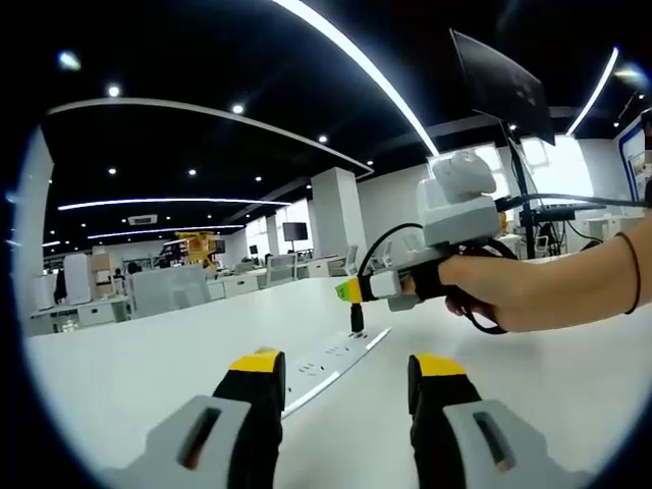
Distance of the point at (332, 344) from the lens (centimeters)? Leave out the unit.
25.1
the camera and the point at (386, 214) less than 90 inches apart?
Nope
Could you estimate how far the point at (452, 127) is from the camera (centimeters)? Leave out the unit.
299.0
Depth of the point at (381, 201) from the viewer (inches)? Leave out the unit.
209.4
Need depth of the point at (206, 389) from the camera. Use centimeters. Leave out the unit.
14.8
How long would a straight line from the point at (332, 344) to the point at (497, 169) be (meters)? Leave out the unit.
4.784
